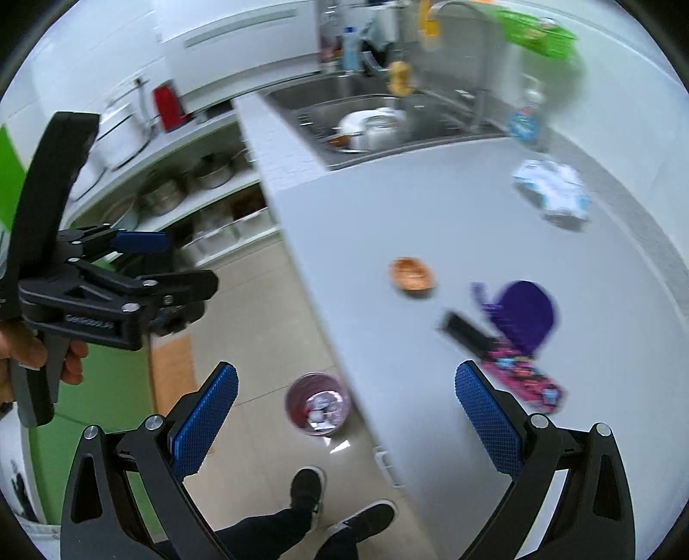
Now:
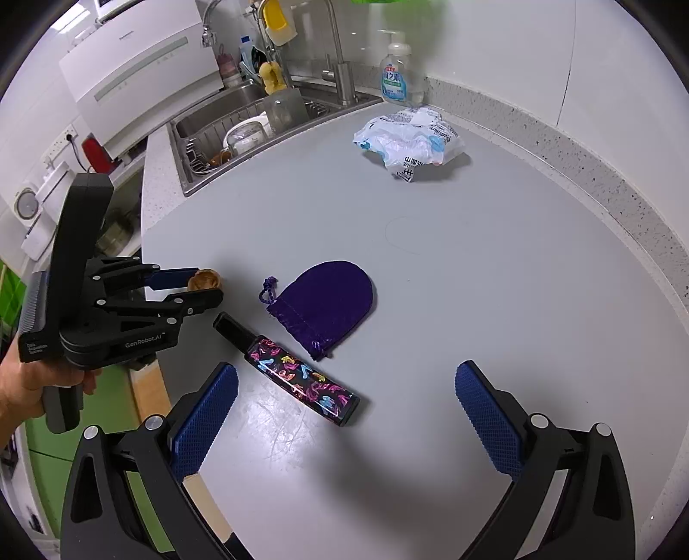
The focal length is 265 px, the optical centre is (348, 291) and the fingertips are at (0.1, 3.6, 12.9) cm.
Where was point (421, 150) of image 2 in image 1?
[573, 204]
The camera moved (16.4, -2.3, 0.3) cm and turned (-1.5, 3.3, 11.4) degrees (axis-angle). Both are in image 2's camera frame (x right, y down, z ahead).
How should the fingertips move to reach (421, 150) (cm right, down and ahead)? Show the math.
Match in image 1: (573, 204)
Lens distortion: too large to triangulate
Depth ≈ 23.3 cm
Right of the camera ≈ 7.4 cm
Down from the camera ≈ -14.3 cm
Offset = (right, down, depth) - fingertips = (7.4, -14.3, 23.3) - (0.1, 3.6, 12.9) = (7.3, -17.9, 10.4) cm
Between the fingers? no
